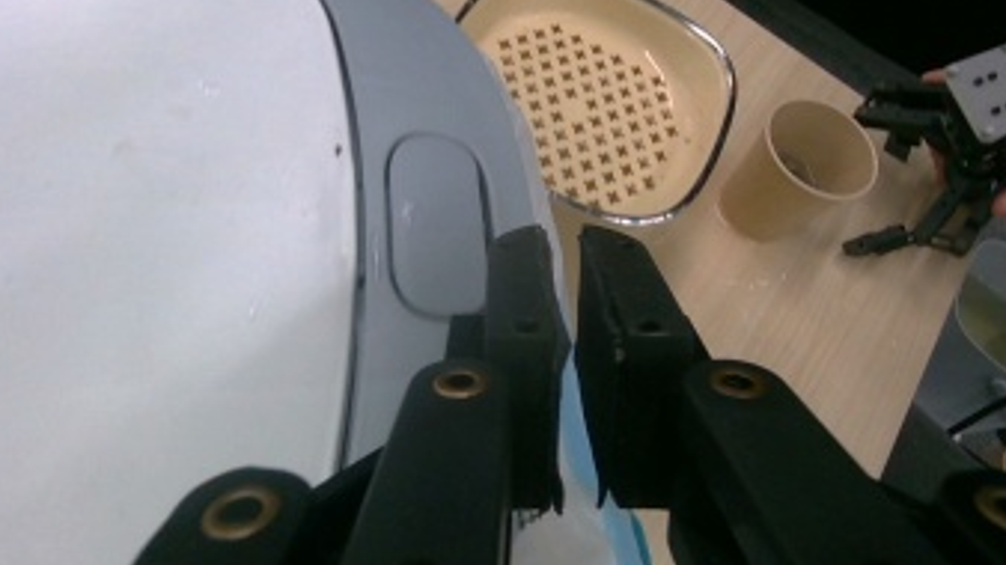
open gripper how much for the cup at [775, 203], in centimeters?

about 5.7cm

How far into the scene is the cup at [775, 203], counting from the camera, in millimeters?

about 401mm

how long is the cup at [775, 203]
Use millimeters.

about 97mm

